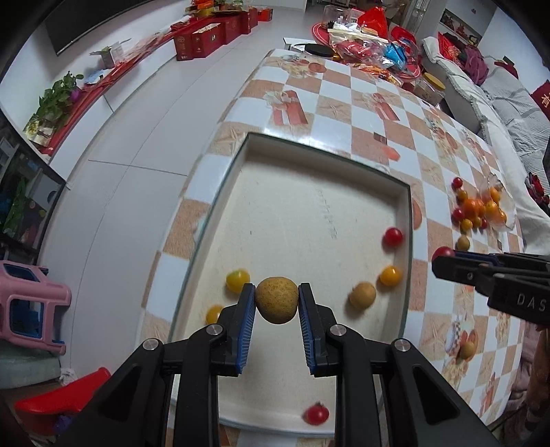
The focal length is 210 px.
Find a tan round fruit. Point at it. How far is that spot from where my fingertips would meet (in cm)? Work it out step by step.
Where the fingertips would meet: at (276, 289), depth ≈ 13.1 cm
Tan round fruit: at (277, 292), depth ≈ 10.8 cm
Ahead = object depth - fingertip depth = 10.8 - 13.1 = -2.3 cm
Right of the fingertips ≈ 0.1 cm
Down from the fingertips ≈ -0.5 cm
Distance = sqrt(ahead^2 + right^2 + down^2) = sqrt((-2.3)^2 + 0.1^2 + (-0.5)^2) = 2.4 cm
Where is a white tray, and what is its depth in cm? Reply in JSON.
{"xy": [298, 213], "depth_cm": 22.9}
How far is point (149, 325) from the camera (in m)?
0.177
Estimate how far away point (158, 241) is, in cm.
78.3
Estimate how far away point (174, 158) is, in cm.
91.3
